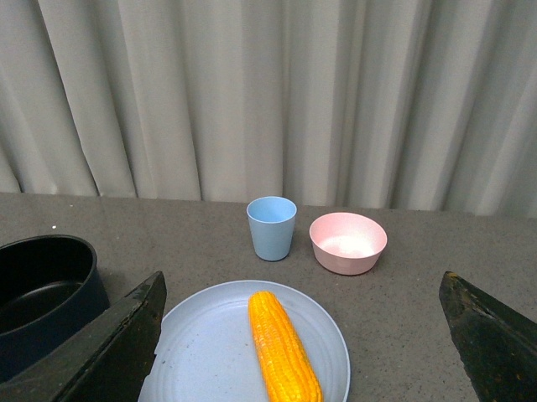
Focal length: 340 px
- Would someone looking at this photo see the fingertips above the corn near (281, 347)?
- yes
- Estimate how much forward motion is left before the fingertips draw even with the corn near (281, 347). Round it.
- 6 in
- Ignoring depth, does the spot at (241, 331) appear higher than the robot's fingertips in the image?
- no
